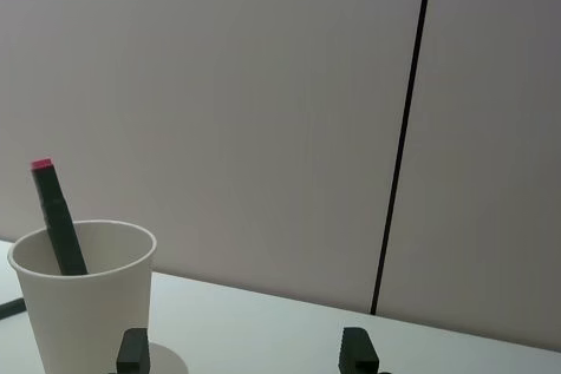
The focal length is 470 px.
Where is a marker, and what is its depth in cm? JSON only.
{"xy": [65, 244], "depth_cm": 30.4}
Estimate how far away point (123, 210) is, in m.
0.495
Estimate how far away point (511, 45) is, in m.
0.319
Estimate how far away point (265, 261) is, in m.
0.456
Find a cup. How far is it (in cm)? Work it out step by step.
Position in the image: (80, 315)
Opposite edges: (32, 328), (149, 290)
Apparent size = √((149 - 32)² + (328 - 290)²) = 123 px
Actual size ≈ 7.1 cm
Depth = focal length × actual size / apparent size = 470 × 7.1 / 123 = 27.1 cm
